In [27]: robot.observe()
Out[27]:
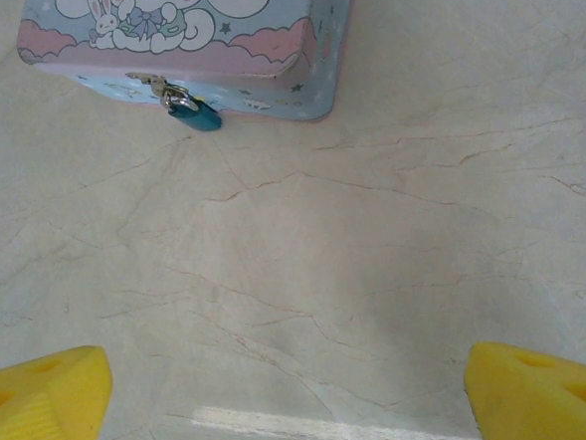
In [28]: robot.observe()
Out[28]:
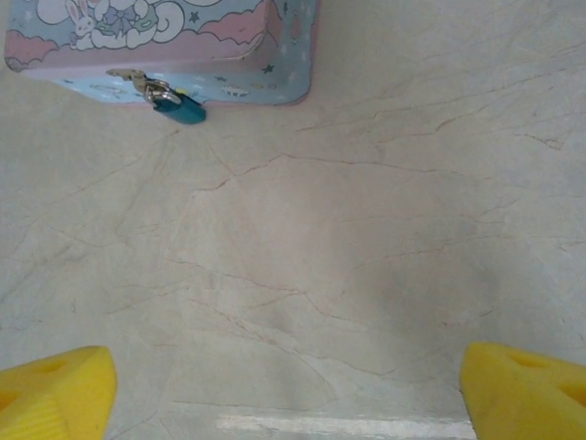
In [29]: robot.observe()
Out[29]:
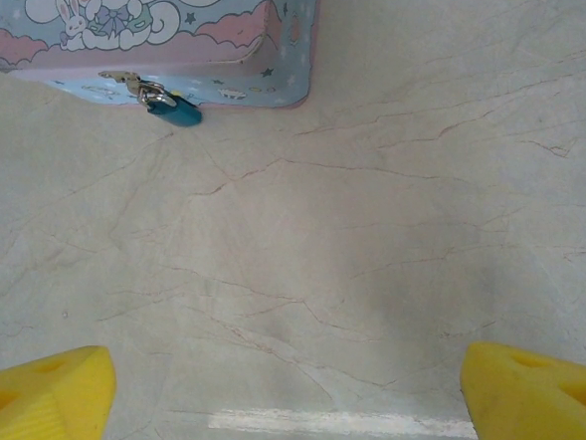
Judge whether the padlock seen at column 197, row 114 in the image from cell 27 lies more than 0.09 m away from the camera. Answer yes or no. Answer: yes
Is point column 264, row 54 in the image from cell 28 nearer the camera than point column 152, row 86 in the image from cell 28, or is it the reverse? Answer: I'd say point column 264, row 54 in the image from cell 28.
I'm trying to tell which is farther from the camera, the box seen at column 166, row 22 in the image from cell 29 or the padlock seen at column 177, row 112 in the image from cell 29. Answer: Farther: the padlock
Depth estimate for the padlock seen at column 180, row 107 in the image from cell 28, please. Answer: Close to 0.242 m.
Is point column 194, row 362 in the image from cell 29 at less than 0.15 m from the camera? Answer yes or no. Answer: no
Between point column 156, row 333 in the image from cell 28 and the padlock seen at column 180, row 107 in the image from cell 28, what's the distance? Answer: Approximately 0.156 m.
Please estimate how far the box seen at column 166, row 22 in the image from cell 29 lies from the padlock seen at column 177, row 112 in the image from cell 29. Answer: Straight line: 0.065 m.
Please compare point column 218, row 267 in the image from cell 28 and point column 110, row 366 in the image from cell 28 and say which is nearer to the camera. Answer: Point column 110, row 366 in the image from cell 28.
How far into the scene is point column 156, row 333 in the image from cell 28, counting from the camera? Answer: 0.272 m.
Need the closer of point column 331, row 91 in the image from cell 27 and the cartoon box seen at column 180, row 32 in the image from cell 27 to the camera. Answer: The cartoon box seen at column 180, row 32 in the image from cell 27 is closest.
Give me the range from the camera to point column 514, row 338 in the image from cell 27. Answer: Approximately 0.199 m.
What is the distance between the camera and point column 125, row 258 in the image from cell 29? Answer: I'd say 0.275 m.
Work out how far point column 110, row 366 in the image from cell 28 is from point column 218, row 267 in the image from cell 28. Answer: 0.167 m or so.
